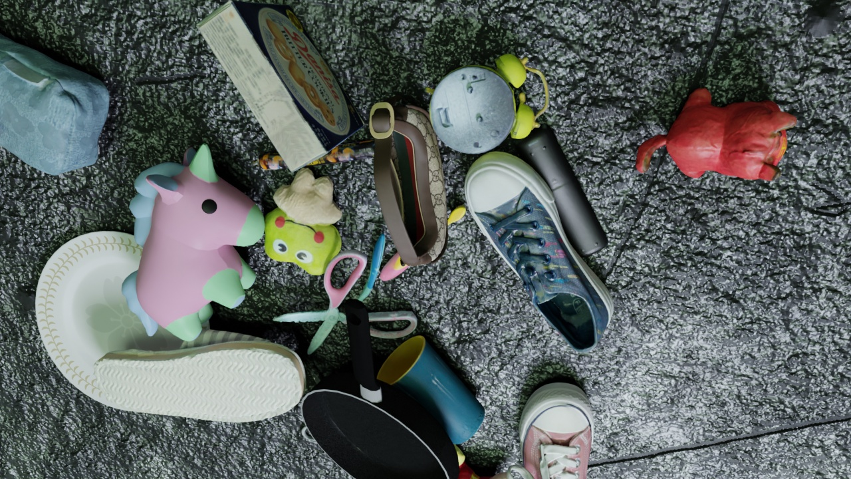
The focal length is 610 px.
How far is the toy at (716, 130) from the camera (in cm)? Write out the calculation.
Edges: (638, 147), (780, 160)
Physical span parallel to the image plane ≈ 13.0 cm
Span in the image = sqrt((780 - 638)^2 + (160 - 147)^2) = 143 px
Distance from the camera = focal length * physical span / span in the image = 610 * 13.0 / 143 = 55.5 cm
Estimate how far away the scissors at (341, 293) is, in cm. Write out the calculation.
Edges: (356, 251), (285, 322)
Physical span parallel to the image plane ≈ 11.8 cm
Span in the image = sqrt((356 - 285)^2 + (322 - 251)^2) = 100 px
Distance from the camera = focal length * physical span / span in the image = 610 * 11.8 / 100 = 72.0 cm
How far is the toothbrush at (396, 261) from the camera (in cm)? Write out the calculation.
Edges: (380, 279), (464, 205)
Physical span parallel to the image plane ≈ 12.6 cm
Span in the image = sqrt((464 - 380)^2 + (279 - 205)^2) = 112 px
Distance from the camera = focal length * physical span / span in the image = 610 * 12.6 / 112 = 68.6 cm
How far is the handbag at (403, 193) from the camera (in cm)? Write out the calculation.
Edges: (398, 104), (421, 264)
Physical span parallel to the image plane ≈ 15.7 cm
Span in the image = sqrt((421 - 398)^2 + (264 - 104)^2) = 162 px
Distance from the camera = focal length * physical span / span in the image = 610 * 15.7 / 162 = 59.1 cm
